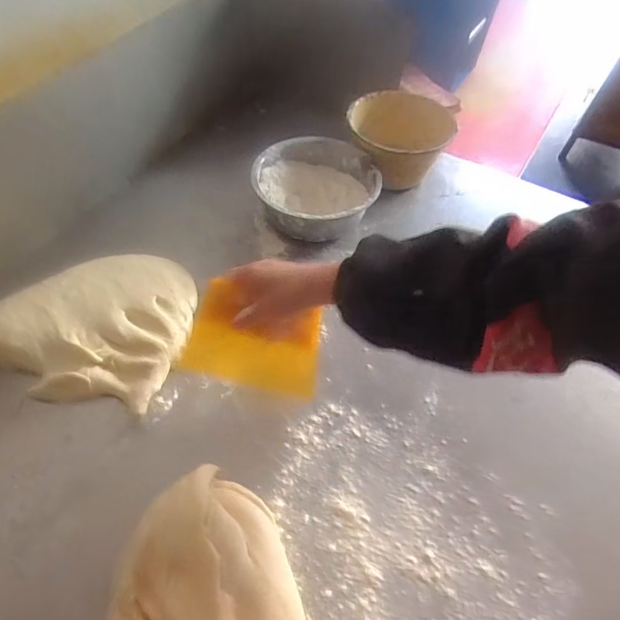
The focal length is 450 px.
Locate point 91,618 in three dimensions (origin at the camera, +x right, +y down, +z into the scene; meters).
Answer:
(-0.210, 0.296, 0.391)

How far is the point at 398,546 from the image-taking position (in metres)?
0.434

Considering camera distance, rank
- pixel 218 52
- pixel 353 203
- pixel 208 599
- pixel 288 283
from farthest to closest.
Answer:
1. pixel 218 52
2. pixel 353 203
3. pixel 288 283
4. pixel 208 599

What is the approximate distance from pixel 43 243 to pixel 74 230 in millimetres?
48

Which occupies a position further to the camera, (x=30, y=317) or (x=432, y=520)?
(x=30, y=317)

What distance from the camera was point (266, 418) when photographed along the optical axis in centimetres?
50.9

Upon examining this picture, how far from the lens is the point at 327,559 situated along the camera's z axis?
423 mm

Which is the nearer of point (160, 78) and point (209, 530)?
point (209, 530)

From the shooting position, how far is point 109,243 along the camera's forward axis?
66.5 centimetres

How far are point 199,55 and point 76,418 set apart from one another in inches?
25.13

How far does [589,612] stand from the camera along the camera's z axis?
1.351 ft

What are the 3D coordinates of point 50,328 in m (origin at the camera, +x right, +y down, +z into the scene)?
(-0.315, 0.023, 0.519)

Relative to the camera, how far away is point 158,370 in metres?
0.516

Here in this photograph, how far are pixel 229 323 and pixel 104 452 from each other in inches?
7.85

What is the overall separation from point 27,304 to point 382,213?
0.528m

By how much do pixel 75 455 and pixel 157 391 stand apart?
112 millimetres

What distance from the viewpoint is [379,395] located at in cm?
53.7

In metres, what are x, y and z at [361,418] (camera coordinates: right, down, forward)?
(0.060, 0.128, 0.517)

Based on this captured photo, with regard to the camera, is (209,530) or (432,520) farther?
(432,520)

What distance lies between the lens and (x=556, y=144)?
92.34 inches

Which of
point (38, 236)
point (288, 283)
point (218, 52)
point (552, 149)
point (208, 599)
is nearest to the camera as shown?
point (208, 599)

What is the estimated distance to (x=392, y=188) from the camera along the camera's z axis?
77.5 cm

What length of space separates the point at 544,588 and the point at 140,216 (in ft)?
2.293
